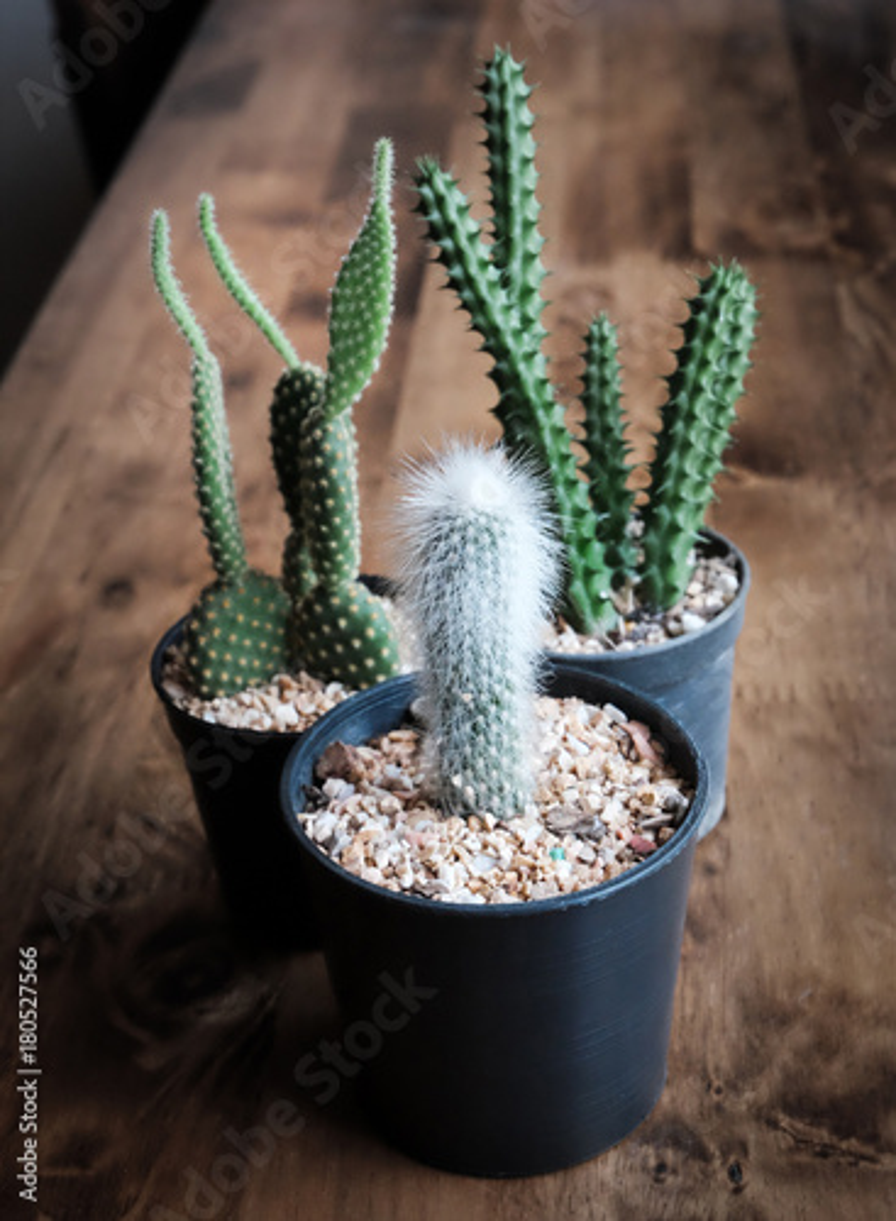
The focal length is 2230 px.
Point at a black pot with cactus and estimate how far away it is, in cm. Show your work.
Pixel: (313, 565)
Edges: (240, 924), (386, 140)
Size in pixels = √((386 − 240)² + (924 − 140)²) = 797 px
Physical size ≈ 17.0 cm
Depth = focal length × physical size ÷ size in pixels = 2230 × 17.0 ÷ 797 = 47.6 cm
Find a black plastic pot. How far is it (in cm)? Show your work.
Pixel: (504, 980)
Edges: (411, 677), (552, 1166)
Size in pixels = √((552 − 411)² + (1166 − 677)²) = 509 px
Physical size ≈ 9.4 cm
Depth = focal length × physical size ÷ size in pixels = 2230 × 9.4 ÷ 509 = 41.2 cm
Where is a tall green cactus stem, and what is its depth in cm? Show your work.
Pixel: (328, 448)
Edges: (333, 677), (377, 145)
Size in pixels = √((377 − 333)² + (677 − 145)²) = 534 px
Physical size ≈ 11.2 cm
Depth = focal length × physical size ÷ size in pixels = 2230 × 11.2 ÷ 534 = 46.8 cm
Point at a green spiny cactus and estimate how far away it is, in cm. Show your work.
Pixel: (516, 321)
Edges: (487, 67), (584, 628)
Size in pixels = √((584 − 487)² + (628 − 67)²) = 569 px
Physical size ≈ 12.0 cm
Depth = focal length × physical size ÷ size in pixels = 2230 × 12.0 ÷ 569 = 47.0 cm
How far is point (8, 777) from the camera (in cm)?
53.5
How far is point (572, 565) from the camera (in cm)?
47.7
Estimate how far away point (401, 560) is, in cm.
41.9
